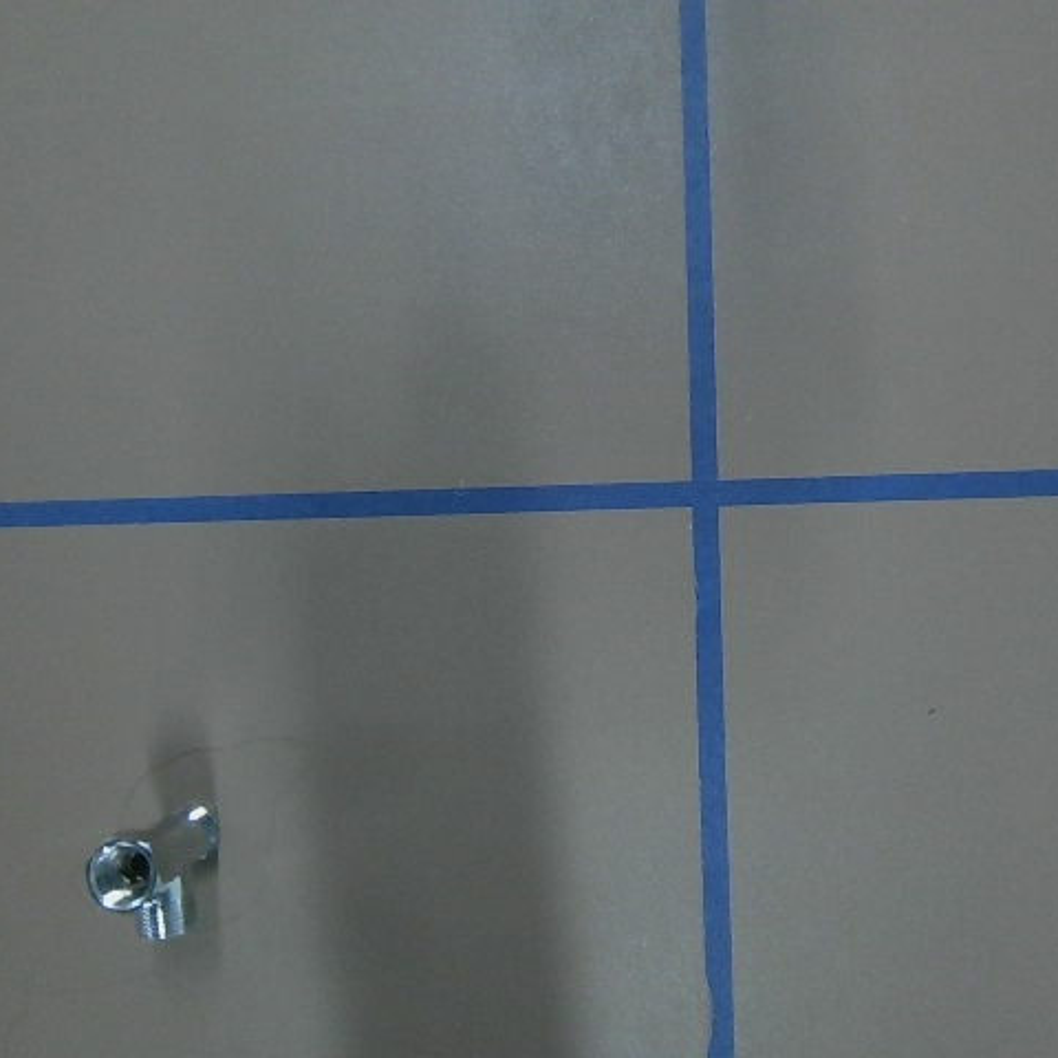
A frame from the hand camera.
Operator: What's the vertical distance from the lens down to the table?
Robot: 39.3 cm
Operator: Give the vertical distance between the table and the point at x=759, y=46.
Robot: 0.0 cm
